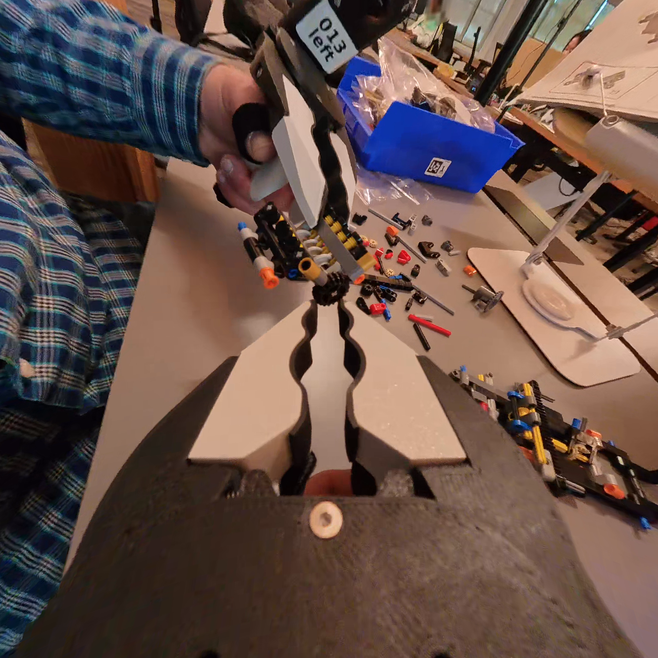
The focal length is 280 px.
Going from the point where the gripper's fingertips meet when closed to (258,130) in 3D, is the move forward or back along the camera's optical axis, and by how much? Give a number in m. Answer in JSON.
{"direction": "forward", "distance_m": 0.029}

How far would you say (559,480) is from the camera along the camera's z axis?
0.195 meters

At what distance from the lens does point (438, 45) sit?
14.672ft

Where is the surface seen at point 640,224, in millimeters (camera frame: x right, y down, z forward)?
(3626, -1211, 3215)

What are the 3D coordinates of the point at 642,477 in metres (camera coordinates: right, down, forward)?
(0.278, 0.131, 0.245)

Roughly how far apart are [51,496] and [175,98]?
317 millimetres

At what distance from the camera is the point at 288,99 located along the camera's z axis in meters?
0.167

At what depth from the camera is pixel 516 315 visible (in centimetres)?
34.1

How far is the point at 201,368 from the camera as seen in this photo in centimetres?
19.2

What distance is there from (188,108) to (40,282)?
0.593 ft

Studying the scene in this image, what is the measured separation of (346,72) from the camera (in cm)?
51.3

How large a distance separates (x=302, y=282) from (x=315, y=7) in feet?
0.631

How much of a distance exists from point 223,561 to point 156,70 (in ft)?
1.068

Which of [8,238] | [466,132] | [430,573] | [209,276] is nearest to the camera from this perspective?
[430,573]

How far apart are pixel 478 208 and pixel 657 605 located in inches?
21.38

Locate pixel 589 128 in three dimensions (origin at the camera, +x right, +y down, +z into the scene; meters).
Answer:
(0.276, -0.212, 0.292)

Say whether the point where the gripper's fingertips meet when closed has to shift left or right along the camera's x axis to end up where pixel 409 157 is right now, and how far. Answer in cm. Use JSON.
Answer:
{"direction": "right", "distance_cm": 13.8}

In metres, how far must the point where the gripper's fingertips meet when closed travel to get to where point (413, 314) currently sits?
0.165

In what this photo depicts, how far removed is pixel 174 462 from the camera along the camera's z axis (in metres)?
0.062

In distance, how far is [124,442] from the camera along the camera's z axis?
15.5 centimetres

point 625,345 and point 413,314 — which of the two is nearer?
point 413,314

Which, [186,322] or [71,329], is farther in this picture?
[186,322]

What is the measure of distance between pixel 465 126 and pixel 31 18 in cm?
51.0

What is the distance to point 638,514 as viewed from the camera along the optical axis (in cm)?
21.8

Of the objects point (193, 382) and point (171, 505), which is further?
point (193, 382)

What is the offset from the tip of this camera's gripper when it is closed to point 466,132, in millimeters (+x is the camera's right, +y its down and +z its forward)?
(224, -306, 297)

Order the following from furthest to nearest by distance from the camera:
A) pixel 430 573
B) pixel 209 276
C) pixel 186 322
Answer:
pixel 209 276
pixel 186 322
pixel 430 573
